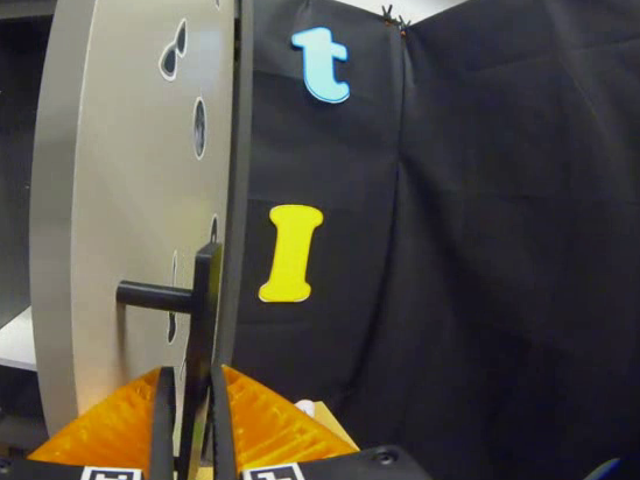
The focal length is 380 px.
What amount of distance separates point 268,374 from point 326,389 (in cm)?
24.8

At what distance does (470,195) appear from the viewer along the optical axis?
3.321 ft

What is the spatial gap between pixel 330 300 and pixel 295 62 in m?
0.838

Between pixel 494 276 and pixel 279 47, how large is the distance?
94.7 centimetres

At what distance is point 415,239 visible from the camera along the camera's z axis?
46.80 inches

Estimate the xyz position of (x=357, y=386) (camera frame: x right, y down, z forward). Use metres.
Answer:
(0.171, 0.598, 1.303)

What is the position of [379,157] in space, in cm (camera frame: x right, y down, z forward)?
(20.0, -28.9, 119.1)

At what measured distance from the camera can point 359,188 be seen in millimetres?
1175

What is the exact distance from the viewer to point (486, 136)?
0.956 m

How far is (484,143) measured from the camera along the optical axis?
3.163ft

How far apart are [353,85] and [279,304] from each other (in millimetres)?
810

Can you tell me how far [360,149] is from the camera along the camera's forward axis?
3.825ft

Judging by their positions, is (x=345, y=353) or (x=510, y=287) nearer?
(x=510, y=287)

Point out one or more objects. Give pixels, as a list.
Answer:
- grey cabinet door (118, 155)

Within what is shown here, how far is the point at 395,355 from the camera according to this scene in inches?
47.11

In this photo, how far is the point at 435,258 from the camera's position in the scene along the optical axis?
113.1 cm

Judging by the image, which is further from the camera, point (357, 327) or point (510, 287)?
point (357, 327)
